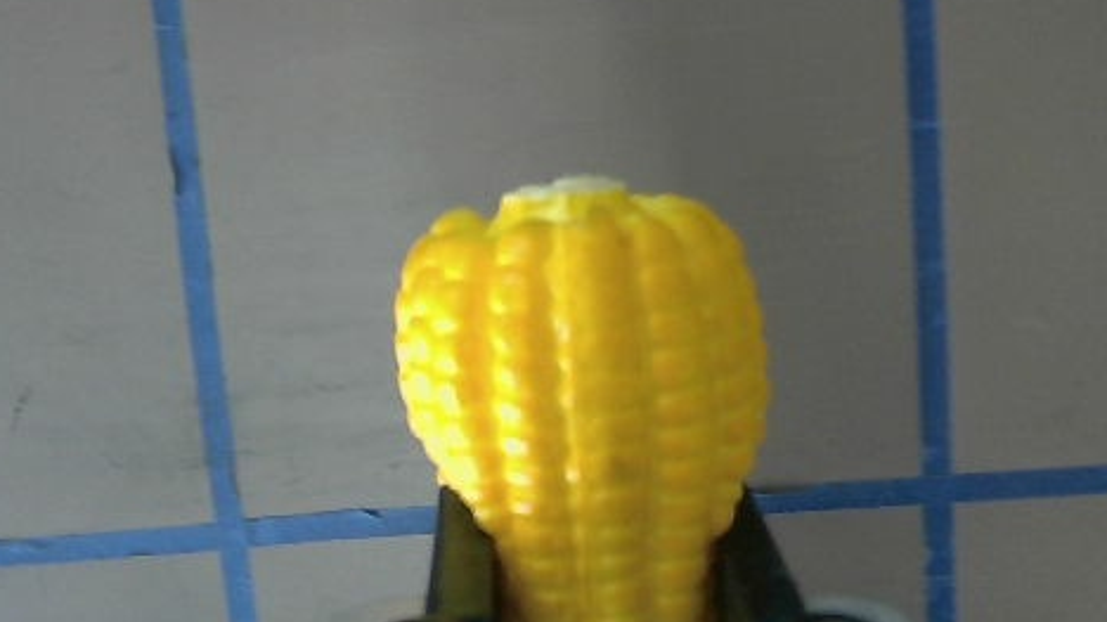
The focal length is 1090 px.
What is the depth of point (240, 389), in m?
0.37
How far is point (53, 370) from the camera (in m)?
0.38
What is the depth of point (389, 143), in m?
0.36
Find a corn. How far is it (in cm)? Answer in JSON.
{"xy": [583, 329], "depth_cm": 14.1}
